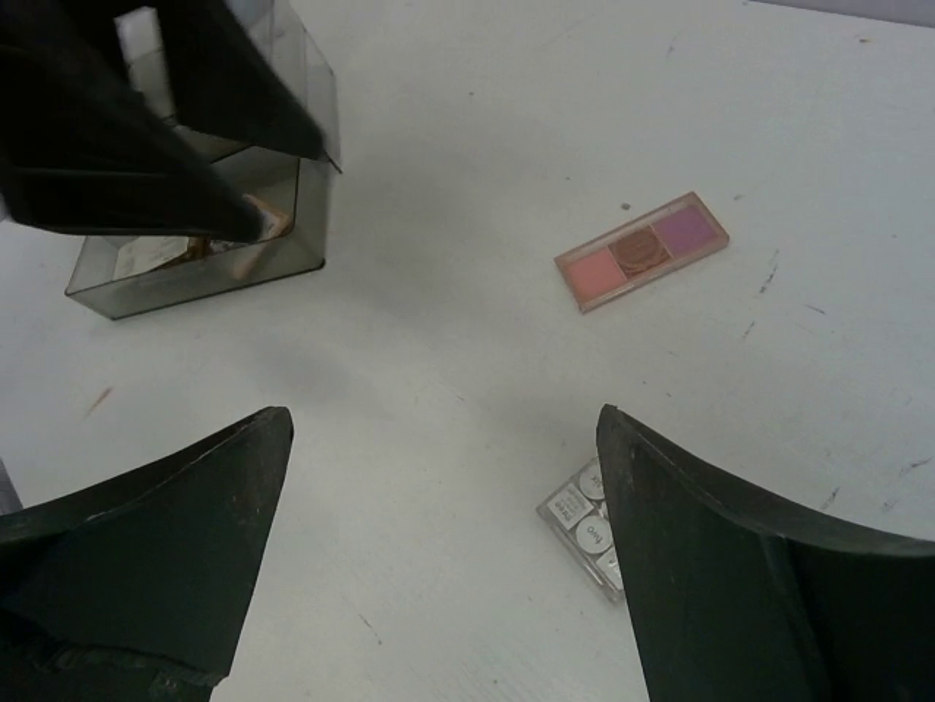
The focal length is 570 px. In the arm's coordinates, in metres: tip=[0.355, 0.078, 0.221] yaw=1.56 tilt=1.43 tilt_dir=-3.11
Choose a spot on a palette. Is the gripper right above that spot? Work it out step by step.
Palette: pixel (680, 233)
Going straight down, the gripper lands at: (574, 567)
Gap right in the image ≈ 0.093 m
Gap up in the image ≈ 0.203 m
Image right, in the arm's axes = (cos(yaw), sin(yaw)) = (cos(1.56), sin(1.56)) = (0.011, 1.000)
Image up, in the arm's axes = (-sin(yaw), cos(yaw)) = (-1.000, 0.011)
Move = gap right * image right + gap up * image up = 0.093 * (0.011, 1.000) + 0.203 * (-1.000, 0.011) = (-0.202, 0.095) m
Target = tip + move = (0.355, 0.078) + (-0.202, 0.095) = (0.153, 0.173) m
Length of the move = sqrt((-0.202)^2 + 0.095^2) = 0.223 m
Lined up (within 0.02 m)? 0.223 >= 0.02, so no
